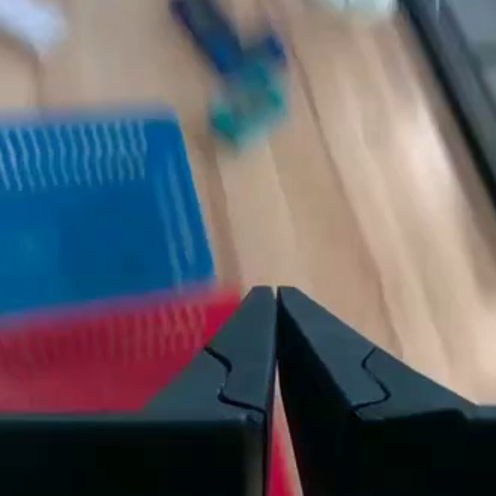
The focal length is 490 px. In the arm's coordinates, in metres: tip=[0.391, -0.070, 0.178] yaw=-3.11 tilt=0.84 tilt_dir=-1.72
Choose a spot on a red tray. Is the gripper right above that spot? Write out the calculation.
Red tray: pixel (87, 361)
Spot straight below the gripper: (187, 413)
Offset right in the picture ≈ -0.059 m
Offset up in the picture ≈ 0.027 m
Picture right, in the arm's axes = (cos(yaw), sin(yaw)) = (cos(-3.11), sin(-3.11)) = (-1.000, -0.032)
Picture up, in the arm's axes = (-sin(yaw), cos(yaw)) = (0.032, -1.000)
Move = offset right × picture right + offset up × picture up = -0.059 × (-1.000, -0.032) + 0.027 × (0.032, -1.000) = (0.060, -0.025) m
New position = tip + move = (0.391, -0.070) + (0.060, -0.025) = (0.451, -0.095) m
Distance to move = √(0.060² + (-0.025)²) = 0.065 m
Lined up (within 0.02 m)? 0.065 ≥ 0.02, so no
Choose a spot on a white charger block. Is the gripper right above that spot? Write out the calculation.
White charger block: pixel (15, 9)
Spot straight below the gripper: (187, 413)
Offset right in the picture ≈ -0.144 m
Offset up in the picture ≈ 0.276 m
Picture right, in the arm's axes = (cos(yaw), sin(yaw)) = (cos(-3.11), sin(-3.11)) = (-1.000, -0.032)
Picture up, in the arm's axes = (-sin(yaw), cos(yaw)) = (0.032, -1.000)
Move = offset right × picture right + offset up × picture up = -0.144 × (-1.000, -0.032) + 0.276 × (0.032, -1.000) = (0.153, -0.271) m
New position = tip + move = (0.391, -0.070) + (0.153, -0.271) = (0.544, -0.341) m
Distance to move = √(0.153² + (-0.271)²) = 0.311 m
Lined up (within 0.02 m)? 0.311 ≥ 0.02, so no
